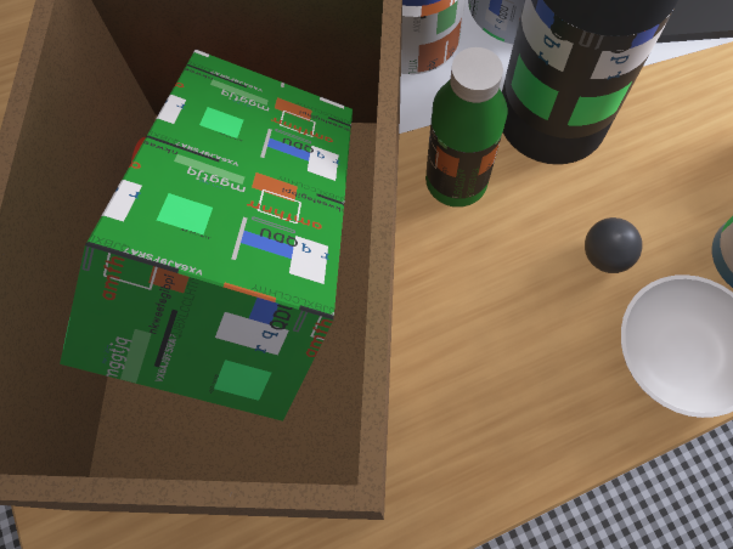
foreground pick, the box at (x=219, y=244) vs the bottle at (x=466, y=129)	the box
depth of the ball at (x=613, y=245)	48.7 cm
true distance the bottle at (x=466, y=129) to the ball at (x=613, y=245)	13.6 cm
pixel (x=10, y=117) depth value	37.9 cm
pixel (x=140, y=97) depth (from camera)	53.8 cm
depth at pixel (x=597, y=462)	47.6 cm
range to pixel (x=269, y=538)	46.8 cm
